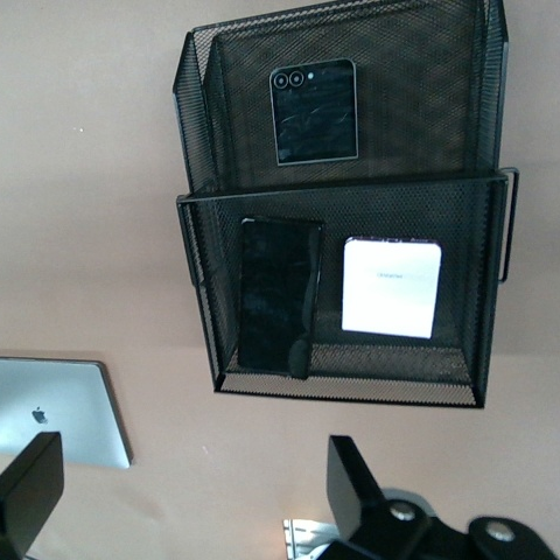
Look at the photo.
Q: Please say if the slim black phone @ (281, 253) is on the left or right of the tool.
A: My answer: right.
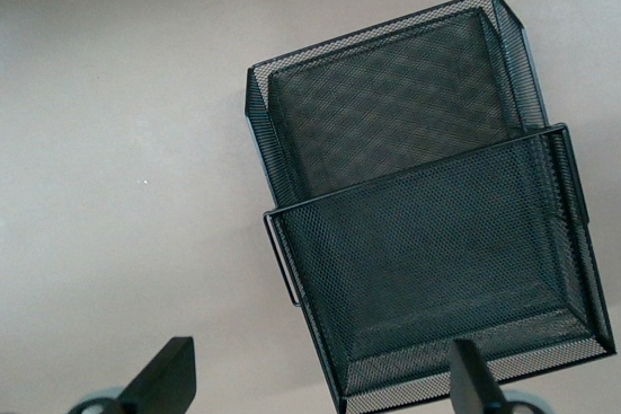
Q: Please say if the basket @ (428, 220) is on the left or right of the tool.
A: My answer: right.
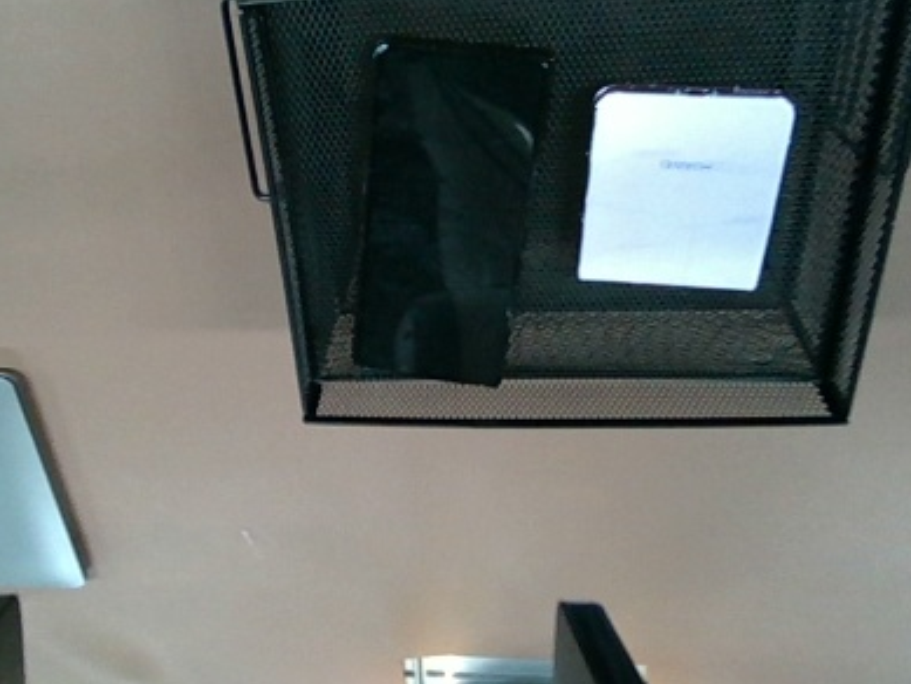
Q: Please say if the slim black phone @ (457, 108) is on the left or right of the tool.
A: My answer: right.
